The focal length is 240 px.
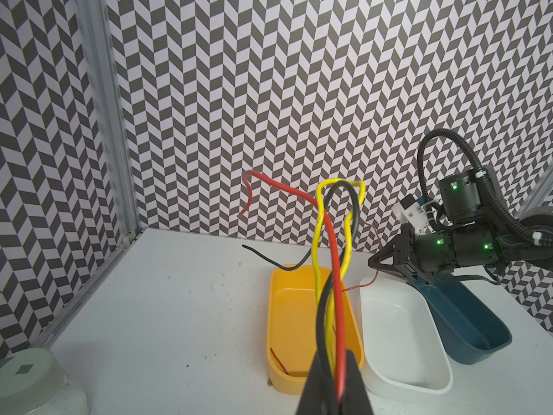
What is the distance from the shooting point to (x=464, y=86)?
0.548 metres

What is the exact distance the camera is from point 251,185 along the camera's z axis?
702 millimetres

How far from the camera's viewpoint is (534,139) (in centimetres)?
58.4

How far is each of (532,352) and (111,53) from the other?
114.2cm

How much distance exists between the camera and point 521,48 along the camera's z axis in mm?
499

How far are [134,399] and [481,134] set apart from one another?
930mm

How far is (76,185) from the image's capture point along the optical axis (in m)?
0.561

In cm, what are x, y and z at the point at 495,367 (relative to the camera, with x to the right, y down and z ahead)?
(48.3, 33.3, 42.5)

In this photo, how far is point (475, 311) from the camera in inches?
20.57

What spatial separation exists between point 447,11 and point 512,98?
288 millimetres

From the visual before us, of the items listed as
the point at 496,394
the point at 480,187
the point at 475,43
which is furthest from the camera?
the point at 475,43

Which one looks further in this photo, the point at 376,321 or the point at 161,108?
the point at 161,108

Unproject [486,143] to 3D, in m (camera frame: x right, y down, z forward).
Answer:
(0.611, -0.179, 0.604)

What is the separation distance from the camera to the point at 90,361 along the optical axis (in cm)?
41.6

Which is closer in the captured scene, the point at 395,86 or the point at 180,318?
the point at 180,318

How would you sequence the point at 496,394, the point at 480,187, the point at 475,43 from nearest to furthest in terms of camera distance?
the point at 480,187, the point at 496,394, the point at 475,43

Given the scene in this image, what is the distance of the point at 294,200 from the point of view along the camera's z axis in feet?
2.344

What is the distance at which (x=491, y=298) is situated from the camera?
62.8 cm

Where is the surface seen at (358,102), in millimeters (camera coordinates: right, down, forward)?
(213, -244, 589)

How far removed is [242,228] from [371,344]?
0.468m

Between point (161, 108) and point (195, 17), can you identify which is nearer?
point (195, 17)

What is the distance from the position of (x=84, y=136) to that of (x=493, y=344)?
38.28 inches

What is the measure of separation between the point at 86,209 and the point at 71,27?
12.02 inches
